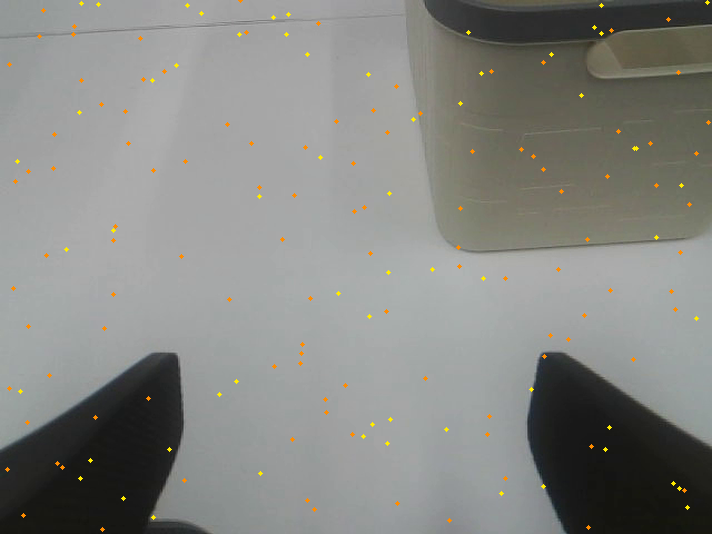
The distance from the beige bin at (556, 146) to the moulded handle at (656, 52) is 6.9 cm.
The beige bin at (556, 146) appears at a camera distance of 33.6 cm.
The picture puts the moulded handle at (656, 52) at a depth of 30.3 cm.
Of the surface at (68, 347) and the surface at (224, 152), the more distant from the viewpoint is the surface at (224, 152).
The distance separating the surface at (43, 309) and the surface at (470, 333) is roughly 30.4 cm.
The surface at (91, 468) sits 8.2 cm from the camera.
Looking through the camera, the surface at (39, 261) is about 43.2 cm away.
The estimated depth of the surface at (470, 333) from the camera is 37.9 cm.
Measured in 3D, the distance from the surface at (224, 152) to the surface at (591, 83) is 31.9 cm.
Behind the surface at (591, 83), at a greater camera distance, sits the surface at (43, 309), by 10.5 cm.
